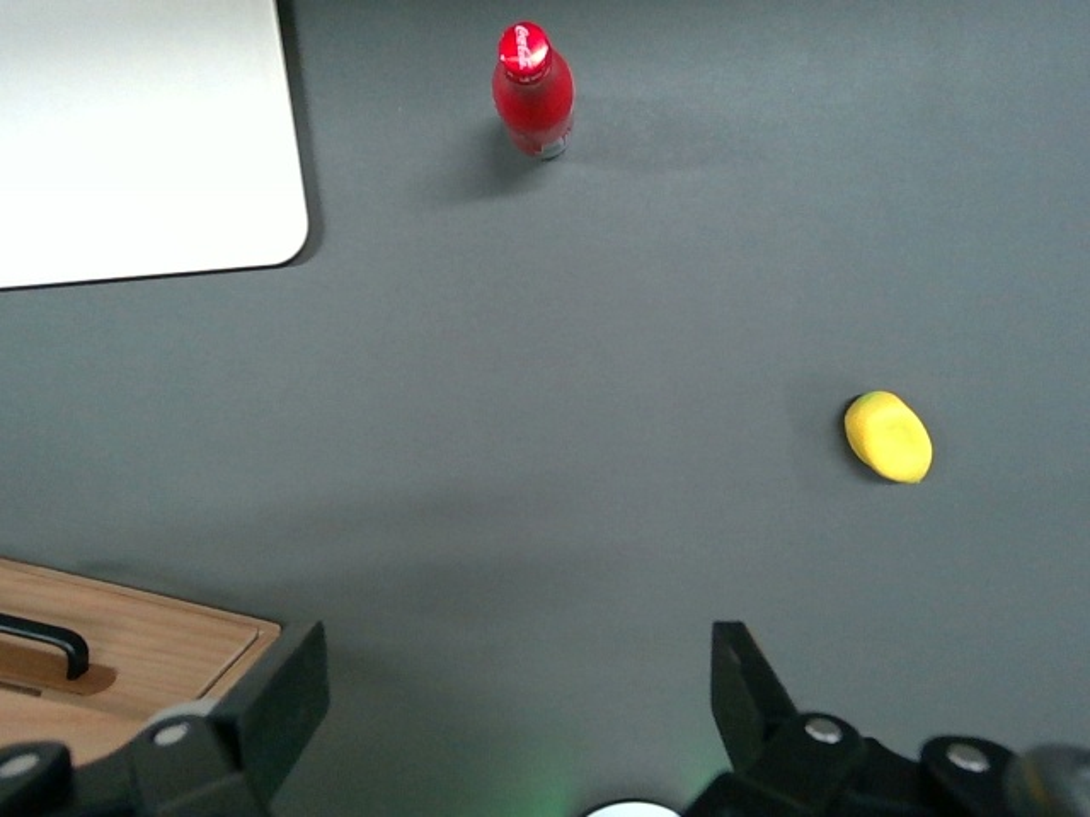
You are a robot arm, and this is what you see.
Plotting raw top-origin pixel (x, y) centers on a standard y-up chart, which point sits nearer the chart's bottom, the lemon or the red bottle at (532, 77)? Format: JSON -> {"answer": "the red bottle"}
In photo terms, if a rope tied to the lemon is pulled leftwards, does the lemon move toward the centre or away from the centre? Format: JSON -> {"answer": "toward the centre"}
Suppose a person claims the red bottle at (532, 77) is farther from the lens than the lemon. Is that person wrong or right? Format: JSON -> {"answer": "wrong"}
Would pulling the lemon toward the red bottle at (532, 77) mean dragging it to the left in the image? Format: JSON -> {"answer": "yes"}
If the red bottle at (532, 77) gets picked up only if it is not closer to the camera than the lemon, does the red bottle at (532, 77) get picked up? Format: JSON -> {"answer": "no"}
